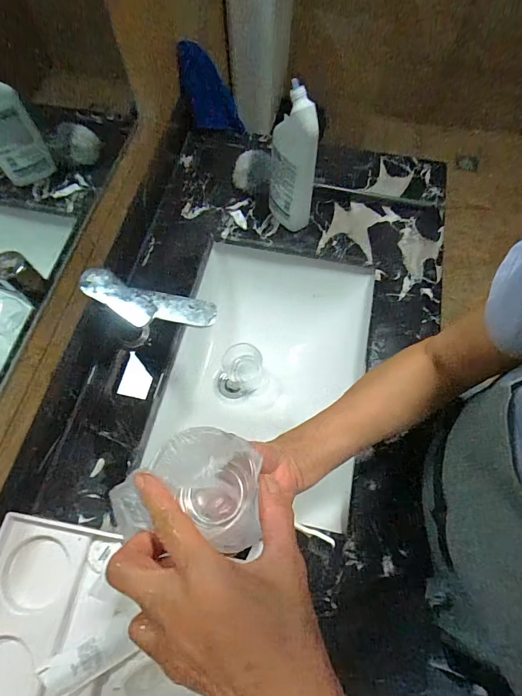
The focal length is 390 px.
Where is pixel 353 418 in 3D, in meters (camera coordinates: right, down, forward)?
(0.099, 0.075, 0.411)

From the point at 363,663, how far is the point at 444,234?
0.64 meters

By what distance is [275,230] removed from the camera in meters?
0.69

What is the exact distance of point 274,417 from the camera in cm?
72.7

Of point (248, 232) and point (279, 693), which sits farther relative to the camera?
point (248, 232)

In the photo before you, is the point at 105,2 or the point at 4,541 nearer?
the point at 4,541

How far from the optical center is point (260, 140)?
77.9 cm

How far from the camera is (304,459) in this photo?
0.40 metres

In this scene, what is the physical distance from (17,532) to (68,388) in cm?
18.6

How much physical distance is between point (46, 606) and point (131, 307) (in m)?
0.36

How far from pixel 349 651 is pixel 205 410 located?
1.322 feet

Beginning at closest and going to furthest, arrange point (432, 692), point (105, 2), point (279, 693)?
point (279, 693) < point (432, 692) < point (105, 2)

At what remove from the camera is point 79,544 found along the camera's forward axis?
47.0 cm

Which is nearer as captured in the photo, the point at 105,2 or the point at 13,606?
the point at 13,606

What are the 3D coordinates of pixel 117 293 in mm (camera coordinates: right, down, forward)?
(-175, -67, 472)

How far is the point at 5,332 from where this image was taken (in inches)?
28.46

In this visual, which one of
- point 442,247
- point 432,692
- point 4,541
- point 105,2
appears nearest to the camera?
point 432,692

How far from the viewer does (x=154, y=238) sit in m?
0.67

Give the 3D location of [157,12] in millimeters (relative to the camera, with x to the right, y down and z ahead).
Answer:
(-135, -440, 507)

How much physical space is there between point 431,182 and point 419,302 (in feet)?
0.91

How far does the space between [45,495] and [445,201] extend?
0.81 m

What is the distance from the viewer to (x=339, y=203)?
27.54 inches

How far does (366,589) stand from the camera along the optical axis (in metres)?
0.48
